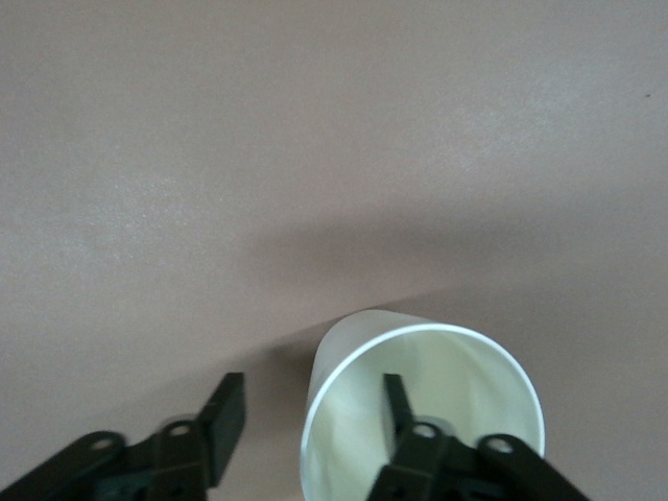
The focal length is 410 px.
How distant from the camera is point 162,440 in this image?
4.36 inches

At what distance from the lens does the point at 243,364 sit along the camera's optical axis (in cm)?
19.6

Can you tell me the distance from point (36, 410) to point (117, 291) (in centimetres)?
6.6

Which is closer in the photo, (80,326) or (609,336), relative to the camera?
(80,326)

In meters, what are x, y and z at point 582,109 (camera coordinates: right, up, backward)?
(0.129, 0.077, -0.211)

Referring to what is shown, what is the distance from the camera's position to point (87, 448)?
0.10 metres

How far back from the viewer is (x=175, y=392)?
0.19 metres

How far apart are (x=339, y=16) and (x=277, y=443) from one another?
8.31 inches

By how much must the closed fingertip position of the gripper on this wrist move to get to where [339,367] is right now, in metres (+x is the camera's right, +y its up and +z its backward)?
(0.011, 0.027, 0.039)

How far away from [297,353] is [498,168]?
13.8cm

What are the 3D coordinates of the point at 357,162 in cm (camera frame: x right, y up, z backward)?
(1.0, 4.5, -19.8)

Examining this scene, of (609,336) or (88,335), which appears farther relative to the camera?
(609,336)

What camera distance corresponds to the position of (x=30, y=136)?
181 millimetres

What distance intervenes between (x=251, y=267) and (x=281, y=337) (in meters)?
0.04

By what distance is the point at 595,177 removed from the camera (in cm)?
21.4

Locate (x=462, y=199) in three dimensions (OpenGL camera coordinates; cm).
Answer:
(6.4, 2.8, -20.5)

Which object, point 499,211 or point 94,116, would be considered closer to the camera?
point 94,116

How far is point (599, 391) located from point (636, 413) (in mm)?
26

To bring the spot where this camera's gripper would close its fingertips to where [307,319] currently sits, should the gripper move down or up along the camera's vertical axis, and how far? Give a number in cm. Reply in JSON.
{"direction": "up", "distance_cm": 3.0}

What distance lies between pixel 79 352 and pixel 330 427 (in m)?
0.12

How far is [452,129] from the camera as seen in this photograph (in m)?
0.20

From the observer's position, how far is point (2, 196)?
7.10 inches

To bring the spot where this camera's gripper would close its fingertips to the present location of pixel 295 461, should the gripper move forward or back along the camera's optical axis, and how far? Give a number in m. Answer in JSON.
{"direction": "forward", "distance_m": 0.037}

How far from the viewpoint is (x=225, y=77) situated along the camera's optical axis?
0.19 metres

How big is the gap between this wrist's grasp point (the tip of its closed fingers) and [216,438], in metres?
0.05
